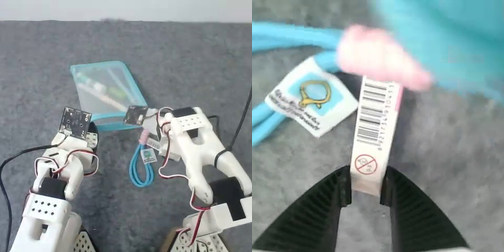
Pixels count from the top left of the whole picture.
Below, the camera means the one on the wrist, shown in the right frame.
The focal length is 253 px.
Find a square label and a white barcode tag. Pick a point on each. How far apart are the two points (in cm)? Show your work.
Square label: at (308, 99), depth ≈ 10.6 cm
White barcode tag: at (374, 129), depth ≈ 10.8 cm
Offset in the image plane ≈ 3.0 cm
Depth offset = 10.8 - 10.6 = 0.2 cm
Distance = √(offset in the image plane² + depth offset²) = √(3.0² + 0.2²) = 3.0 cm
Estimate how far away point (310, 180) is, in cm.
13.2
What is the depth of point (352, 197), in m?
0.137
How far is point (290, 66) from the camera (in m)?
0.108
